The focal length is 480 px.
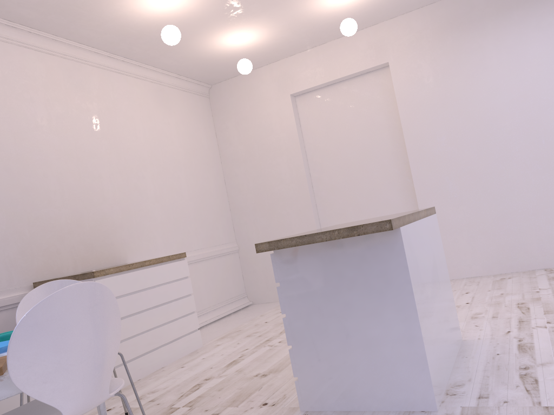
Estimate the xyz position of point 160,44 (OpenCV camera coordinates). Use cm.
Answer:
(-117, -164, 482)

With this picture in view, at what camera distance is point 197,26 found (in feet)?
15.0

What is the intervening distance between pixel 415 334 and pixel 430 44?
3958 millimetres

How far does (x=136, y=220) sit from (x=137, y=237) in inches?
6.9

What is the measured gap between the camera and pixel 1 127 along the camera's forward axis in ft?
12.1

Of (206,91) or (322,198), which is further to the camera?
(206,91)

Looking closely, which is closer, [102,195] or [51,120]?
[51,120]

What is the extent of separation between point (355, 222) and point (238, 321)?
3.00 meters

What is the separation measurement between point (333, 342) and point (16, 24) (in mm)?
3585

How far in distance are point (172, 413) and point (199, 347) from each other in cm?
152

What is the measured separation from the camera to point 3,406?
2575 millimetres

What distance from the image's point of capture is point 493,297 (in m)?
3.95

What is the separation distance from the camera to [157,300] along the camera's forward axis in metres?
3.83

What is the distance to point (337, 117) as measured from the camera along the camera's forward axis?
5.76 metres

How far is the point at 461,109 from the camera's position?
5015 mm

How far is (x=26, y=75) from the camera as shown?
3.97 metres

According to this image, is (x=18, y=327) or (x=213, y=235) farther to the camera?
(x=213, y=235)

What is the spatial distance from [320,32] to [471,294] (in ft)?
10.3

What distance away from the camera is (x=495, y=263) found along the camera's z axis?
16.2 ft

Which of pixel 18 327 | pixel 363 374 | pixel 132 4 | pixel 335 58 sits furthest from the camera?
pixel 335 58

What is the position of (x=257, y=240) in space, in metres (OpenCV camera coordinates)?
(-0.25, 0.42, 6.18)

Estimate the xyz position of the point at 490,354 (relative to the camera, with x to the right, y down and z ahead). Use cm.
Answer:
(117, 80, 261)

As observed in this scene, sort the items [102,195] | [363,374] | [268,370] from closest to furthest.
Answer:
[363,374] < [268,370] < [102,195]
